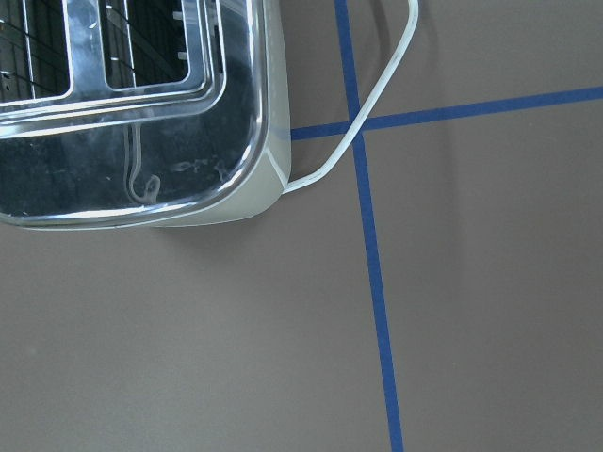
<question>Depth to pixel (157, 288), please. Reply in plain English.</question>
<answer>Looks like 0.373 meters.</answer>
<question>From the camera, how far is pixel (115, 63)? Reply in plain English.</question>
<answer>It's about 0.204 meters away.</answer>
<question>Say the depth of pixel (375, 56). Reply in plain English.</question>
<answer>It's roughly 0.361 meters from the lens.</answer>
